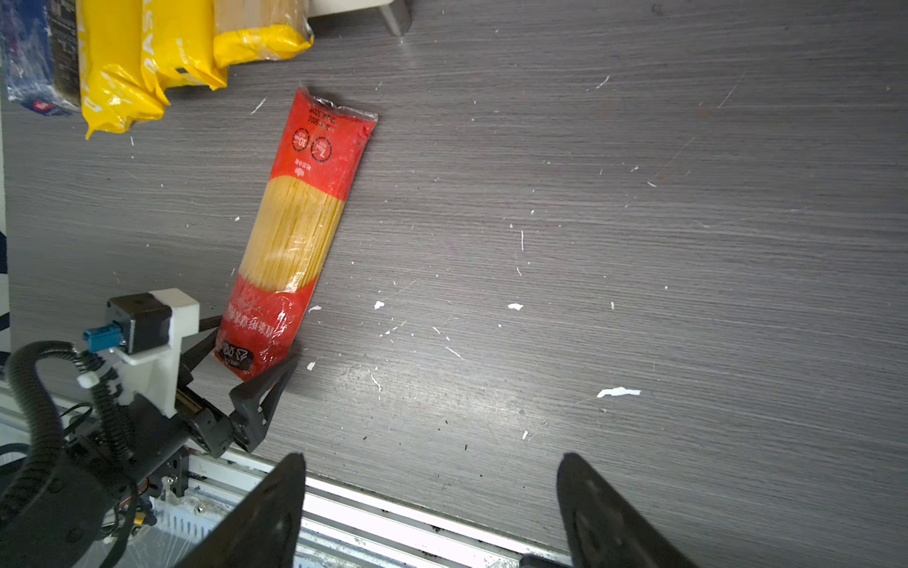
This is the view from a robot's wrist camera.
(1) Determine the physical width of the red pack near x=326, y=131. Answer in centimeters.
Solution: 7.9 centimeters
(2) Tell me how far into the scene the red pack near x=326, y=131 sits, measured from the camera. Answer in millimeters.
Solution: 302 millimeters
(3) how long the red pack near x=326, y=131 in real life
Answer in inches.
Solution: 10.9 inches
